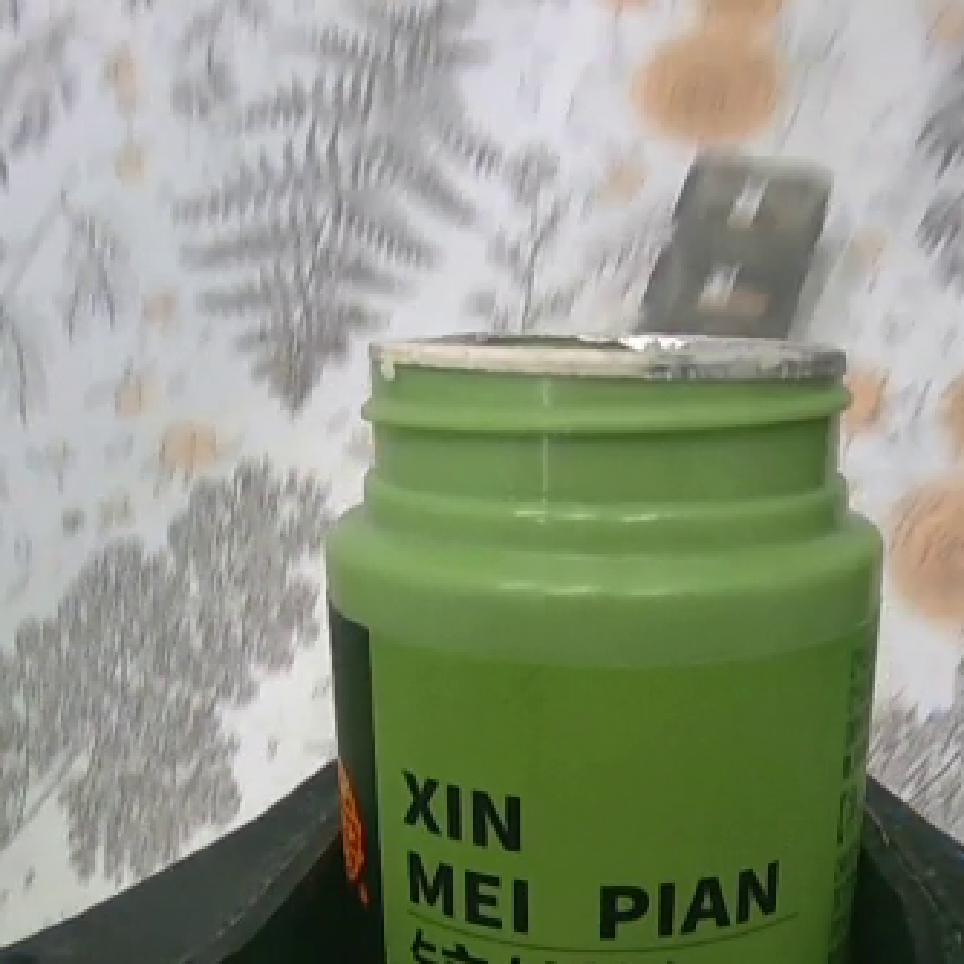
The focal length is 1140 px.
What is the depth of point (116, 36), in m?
0.384
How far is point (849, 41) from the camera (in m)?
0.353
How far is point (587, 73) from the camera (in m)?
0.359
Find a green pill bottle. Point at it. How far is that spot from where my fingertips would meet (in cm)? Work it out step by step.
Where the fingertips would meet: pixel (604, 765), depth: about 14.9 cm
Green pill bottle: pixel (610, 567), depth: about 8.1 cm
Ahead = object depth - fingertip depth = 8.1 - 14.9 = -6.8 cm
Right of the fingertips: about 0.1 cm
Down from the fingertips: about -2.2 cm
Straight-line distance = sqrt(ahead^2 + right^2 + down^2) = sqrt((-6.8)^2 + 0.1^2 + (-2.2)^2) = 7.1 cm
